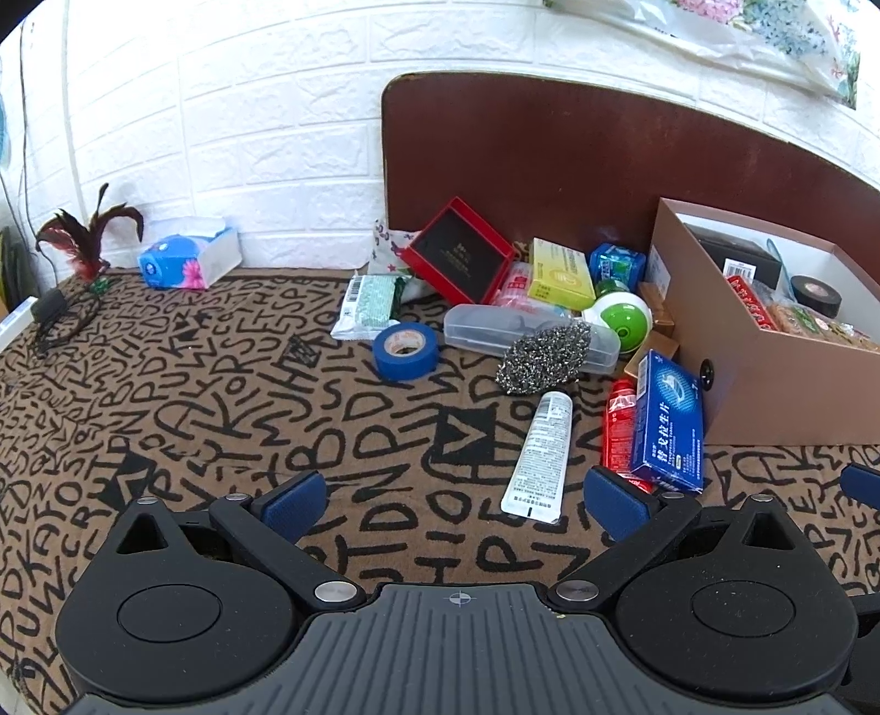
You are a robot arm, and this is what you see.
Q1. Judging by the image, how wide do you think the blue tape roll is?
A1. 5.5 centimetres

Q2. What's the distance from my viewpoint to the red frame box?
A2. 44.5 centimetres

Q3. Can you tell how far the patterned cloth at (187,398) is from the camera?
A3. 32.4 centimetres

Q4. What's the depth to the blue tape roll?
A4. 35.7 centimetres

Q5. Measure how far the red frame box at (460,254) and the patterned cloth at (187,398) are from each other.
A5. 32.2 centimetres

